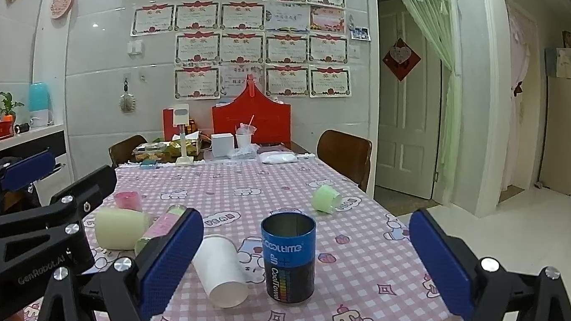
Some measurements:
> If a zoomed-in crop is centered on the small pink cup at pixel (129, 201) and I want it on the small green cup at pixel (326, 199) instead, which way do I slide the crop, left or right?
right
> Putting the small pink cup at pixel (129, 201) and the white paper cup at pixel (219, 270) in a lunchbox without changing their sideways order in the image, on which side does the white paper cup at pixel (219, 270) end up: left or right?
right
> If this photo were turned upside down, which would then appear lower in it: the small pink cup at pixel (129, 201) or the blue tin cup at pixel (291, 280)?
the small pink cup
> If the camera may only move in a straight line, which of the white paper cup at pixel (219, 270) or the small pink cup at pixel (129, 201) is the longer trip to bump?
the small pink cup
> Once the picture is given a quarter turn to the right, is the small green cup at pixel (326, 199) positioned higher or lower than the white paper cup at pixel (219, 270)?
lower
